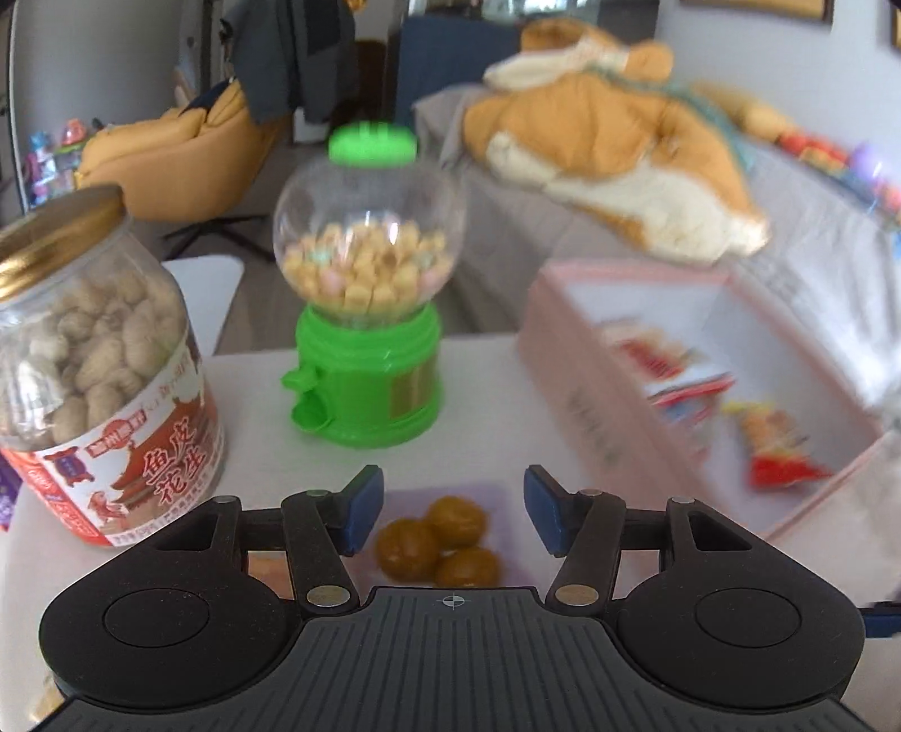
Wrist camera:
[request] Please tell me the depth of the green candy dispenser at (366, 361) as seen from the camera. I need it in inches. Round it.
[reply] 7 in
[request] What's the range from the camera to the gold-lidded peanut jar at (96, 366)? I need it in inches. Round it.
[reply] 4 in
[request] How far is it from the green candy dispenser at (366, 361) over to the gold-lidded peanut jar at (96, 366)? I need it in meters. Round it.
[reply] 0.12 m
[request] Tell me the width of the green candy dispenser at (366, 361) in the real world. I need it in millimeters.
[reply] 67 mm
